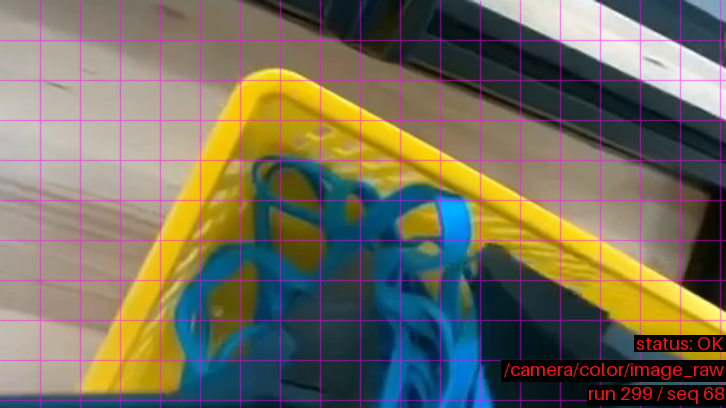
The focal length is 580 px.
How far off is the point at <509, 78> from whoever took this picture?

About 0.159 m

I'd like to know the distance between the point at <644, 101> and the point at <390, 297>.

About 0.095 m

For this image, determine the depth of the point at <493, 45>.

About 0.158 m

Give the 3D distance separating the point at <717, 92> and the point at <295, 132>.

About 0.143 m

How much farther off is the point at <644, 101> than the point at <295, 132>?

About 0.031 m

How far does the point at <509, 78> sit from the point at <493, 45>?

About 0.010 m

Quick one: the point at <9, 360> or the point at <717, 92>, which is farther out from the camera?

The point at <717, 92>

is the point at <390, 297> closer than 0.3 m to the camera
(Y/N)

Y

